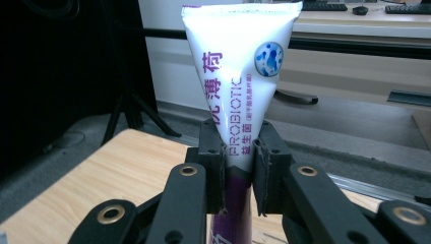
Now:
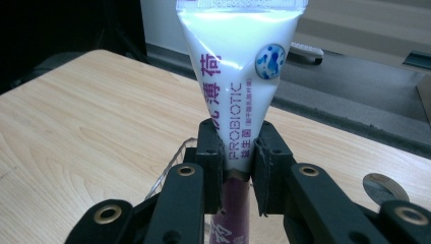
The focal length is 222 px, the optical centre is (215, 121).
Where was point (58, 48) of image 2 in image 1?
[84, 114]
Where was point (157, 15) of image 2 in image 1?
[166, 78]
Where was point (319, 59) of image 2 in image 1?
[315, 99]
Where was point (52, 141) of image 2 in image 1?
hidden
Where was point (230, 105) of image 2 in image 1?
moved
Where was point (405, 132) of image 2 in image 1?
[407, 162]
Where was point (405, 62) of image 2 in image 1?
[389, 99]
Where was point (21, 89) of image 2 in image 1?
[78, 170]
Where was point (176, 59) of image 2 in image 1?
[185, 112]
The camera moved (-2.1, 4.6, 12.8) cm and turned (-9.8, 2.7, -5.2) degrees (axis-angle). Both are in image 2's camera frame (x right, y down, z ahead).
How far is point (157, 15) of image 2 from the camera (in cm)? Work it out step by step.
In image 1: (166, 78)
Lens distortion: small
Without the rotation = (166, 78) rotated by (9.8, -2.7, 5.2) degrees = (158, 31)
Disparity in y = 31 − 15 = 16 px
Pixels from centre = 31 − 121 = -90 px
Depth = (focal length × move down − pixels from centre × move ahead) / disparity = (222 × 4.6 − (-90) × 12.8) / 16 = (1021.2 − (-1152)) / 16 = 2173.2 / 16 = 135.8 cm
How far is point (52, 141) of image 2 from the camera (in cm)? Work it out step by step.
In image 1: hidden, so can't triangulate
Depth by eye ≈ 28.5 cm
